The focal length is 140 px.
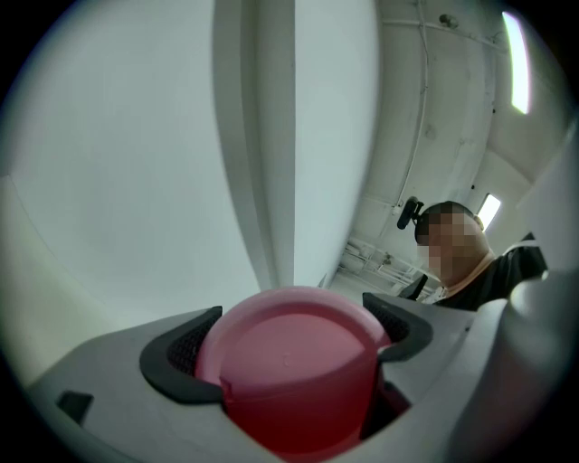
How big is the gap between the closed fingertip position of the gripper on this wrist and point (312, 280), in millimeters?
1294

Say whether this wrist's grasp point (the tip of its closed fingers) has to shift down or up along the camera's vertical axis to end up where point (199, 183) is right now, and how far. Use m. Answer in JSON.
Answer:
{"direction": "up", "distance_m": 0.193}

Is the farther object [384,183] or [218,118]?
[384,183]

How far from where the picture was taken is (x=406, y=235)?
6.006 feet

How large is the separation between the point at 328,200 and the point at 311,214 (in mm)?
190

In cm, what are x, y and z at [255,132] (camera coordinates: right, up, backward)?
(-12.9, 34.7, -41.3)

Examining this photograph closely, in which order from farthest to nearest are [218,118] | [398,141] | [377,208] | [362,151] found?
[377,208], [398,141], [362,151], [218,118]

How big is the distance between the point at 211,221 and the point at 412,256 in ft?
9.263

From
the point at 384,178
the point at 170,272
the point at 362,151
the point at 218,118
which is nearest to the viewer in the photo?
the point at 218,118

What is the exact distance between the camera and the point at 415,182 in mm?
1423

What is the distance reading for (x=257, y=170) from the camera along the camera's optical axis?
1.638 feet

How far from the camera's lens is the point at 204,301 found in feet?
1.701

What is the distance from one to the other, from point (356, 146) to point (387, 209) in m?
1.277

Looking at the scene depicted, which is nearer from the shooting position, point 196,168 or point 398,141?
point 196,168

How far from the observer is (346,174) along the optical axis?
853mm

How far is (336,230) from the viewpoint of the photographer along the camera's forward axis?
3.995ft

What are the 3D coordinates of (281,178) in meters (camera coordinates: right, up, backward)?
(-0.036, 0.186, -0.471)

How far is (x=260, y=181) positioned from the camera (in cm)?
53.4

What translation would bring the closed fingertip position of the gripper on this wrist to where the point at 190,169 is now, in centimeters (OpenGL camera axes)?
(-28.9, 22.2, -19.8)

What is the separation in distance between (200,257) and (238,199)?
0.257 metres

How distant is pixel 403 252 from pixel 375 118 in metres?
2.119

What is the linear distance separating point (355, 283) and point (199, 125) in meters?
3.237

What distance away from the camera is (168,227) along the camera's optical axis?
1.031 ft

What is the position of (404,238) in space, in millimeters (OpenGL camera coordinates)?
(1861, -134, -1870)

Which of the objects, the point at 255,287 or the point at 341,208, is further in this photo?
the point at 341,208

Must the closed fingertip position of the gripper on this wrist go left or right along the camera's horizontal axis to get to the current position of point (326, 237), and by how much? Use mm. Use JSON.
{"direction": "right", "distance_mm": 257}

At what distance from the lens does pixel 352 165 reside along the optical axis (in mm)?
893
